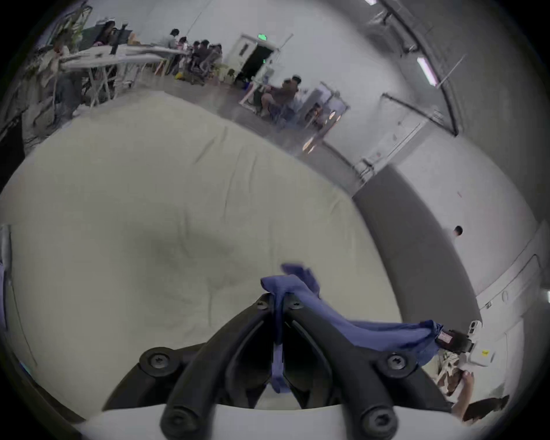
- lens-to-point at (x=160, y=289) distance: 26.5cm
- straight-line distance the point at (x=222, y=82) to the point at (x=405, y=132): 802.4cm
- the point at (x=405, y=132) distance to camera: 534.5cm
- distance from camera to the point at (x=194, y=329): 25.8cm
